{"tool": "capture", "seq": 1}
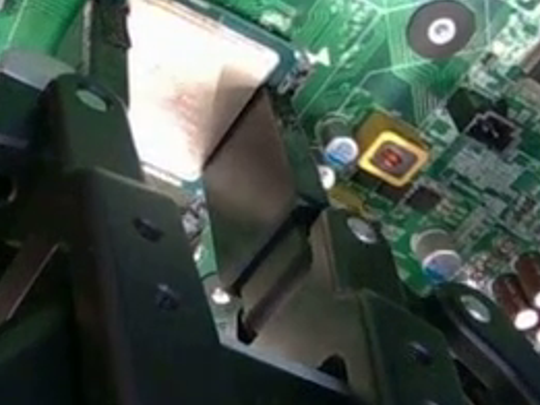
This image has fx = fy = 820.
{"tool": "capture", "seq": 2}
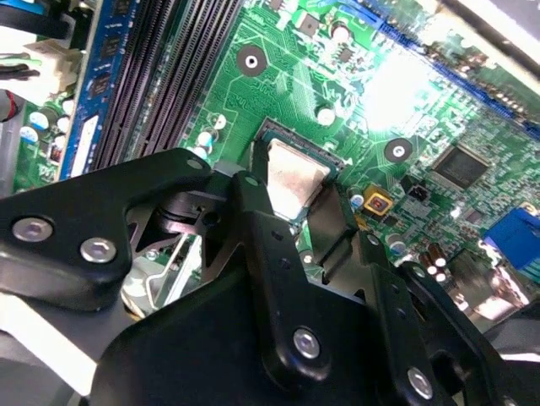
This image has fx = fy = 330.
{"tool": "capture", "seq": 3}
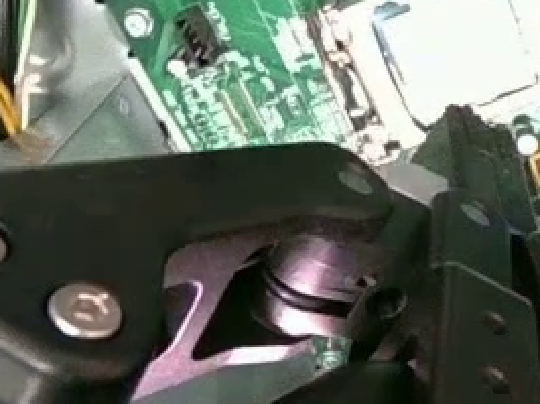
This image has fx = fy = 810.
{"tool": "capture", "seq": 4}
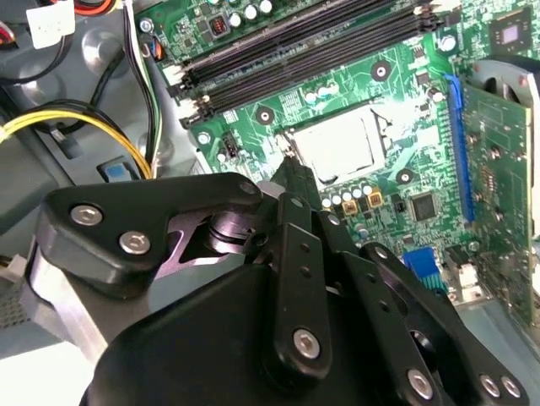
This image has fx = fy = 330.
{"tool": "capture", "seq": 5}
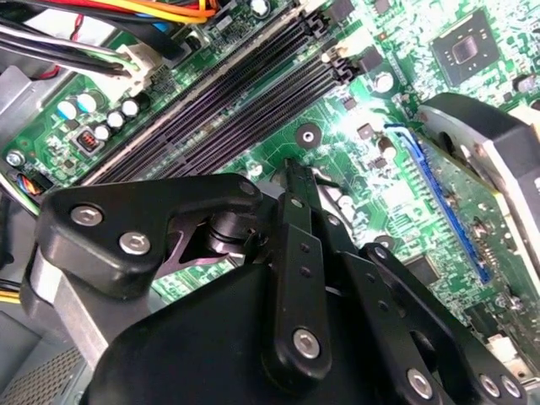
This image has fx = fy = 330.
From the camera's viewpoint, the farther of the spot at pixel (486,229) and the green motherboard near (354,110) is the green motherboard near (354,110).
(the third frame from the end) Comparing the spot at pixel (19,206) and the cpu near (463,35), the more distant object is the cpu near (463,35).
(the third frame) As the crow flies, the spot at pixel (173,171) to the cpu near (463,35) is 14.2 centimeters.
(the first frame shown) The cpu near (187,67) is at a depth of 15.1 centimeters.
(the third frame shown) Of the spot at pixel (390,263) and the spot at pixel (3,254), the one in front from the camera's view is the spot at pixel (3,254).
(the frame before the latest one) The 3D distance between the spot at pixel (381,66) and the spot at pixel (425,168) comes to 7.8 centimeters.
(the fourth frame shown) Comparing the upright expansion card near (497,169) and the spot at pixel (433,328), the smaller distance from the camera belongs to the spot at pixel (433,328).
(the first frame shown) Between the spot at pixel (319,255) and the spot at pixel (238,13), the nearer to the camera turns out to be the spot at pixel (319,255).
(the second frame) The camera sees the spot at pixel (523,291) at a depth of 15.4 centimeters.
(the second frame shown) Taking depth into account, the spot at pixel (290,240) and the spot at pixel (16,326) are 6.1 centimeters apart.
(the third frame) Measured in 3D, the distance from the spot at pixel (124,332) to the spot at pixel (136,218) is 1.7 centimeters.
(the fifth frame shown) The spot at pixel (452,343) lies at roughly 8.8 centimeters from the camera.
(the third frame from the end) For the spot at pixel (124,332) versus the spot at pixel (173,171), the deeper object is the spot at pixel (173,171).
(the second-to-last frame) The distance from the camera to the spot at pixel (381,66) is 20.0 centimeters.
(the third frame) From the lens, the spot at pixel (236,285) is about 11.5 centimeters away.
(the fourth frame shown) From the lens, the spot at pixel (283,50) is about 19.5 centimeters away.
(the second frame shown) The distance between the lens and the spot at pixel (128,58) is 13.1 centimeters.
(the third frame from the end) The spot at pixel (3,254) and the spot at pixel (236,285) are 4.2 centimeters apart.
